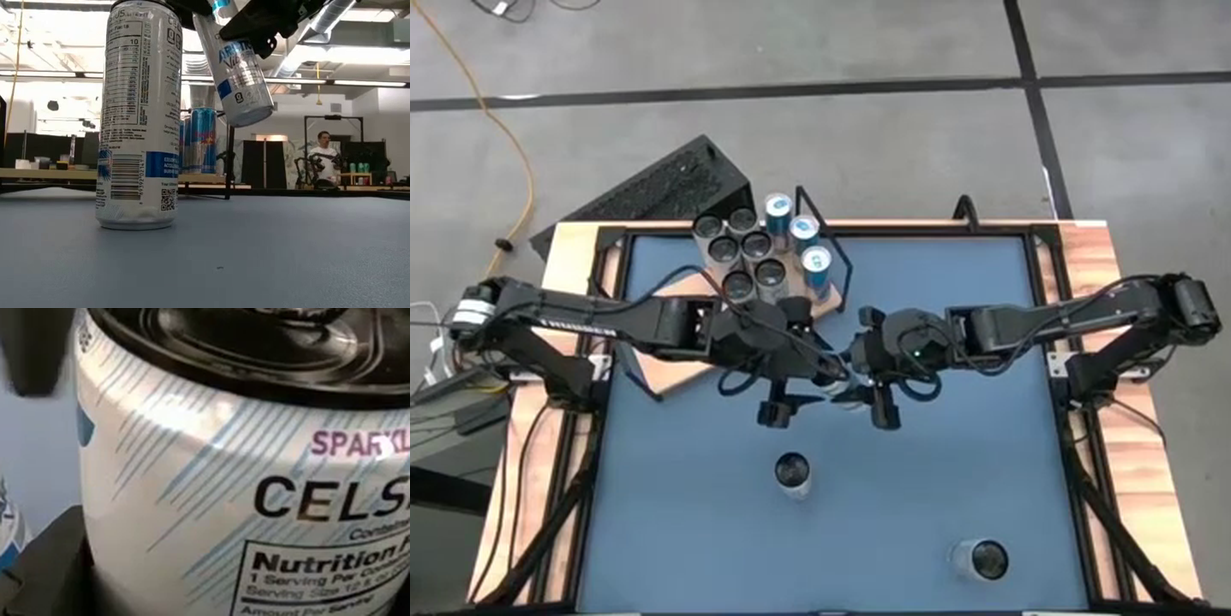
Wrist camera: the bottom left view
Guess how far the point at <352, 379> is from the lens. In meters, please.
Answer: around 0.063 meters
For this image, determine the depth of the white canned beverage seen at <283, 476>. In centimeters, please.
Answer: around 5.8 centimeters
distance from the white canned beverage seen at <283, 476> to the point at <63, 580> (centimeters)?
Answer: around 3.5 centimeters
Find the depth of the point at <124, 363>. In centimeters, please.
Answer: around 6.0 centimeters
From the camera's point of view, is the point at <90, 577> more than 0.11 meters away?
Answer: no
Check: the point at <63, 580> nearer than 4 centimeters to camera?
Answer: no
